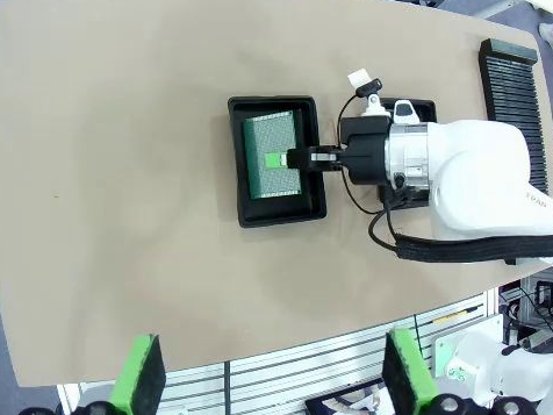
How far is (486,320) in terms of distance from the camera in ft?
3.170

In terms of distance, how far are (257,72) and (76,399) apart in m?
0.662

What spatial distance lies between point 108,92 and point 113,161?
0.101 meters

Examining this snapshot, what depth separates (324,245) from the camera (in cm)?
66.8

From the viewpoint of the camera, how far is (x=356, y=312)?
2.256ft

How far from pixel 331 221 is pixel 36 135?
473 millimetres

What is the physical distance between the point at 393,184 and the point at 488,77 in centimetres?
47.1

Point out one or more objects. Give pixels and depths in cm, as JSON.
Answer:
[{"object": "BCB", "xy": [271, 154], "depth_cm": 59.2}, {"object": "tray", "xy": [279, 214], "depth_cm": 63.7}]

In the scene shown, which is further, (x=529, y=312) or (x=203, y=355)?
(x=529, y=312)

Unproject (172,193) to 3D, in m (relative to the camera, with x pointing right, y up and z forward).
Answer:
(-0.149, 0.020, 0.589)

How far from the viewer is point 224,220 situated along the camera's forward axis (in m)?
0.614

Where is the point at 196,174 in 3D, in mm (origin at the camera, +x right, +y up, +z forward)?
(-116, 47, 600)

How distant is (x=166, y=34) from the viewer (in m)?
0.583

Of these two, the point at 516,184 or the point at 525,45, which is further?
the point at 525,45

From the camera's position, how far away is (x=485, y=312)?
0.972 metres

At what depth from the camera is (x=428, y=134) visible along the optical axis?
48.4cm

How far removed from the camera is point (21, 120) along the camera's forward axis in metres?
0.512
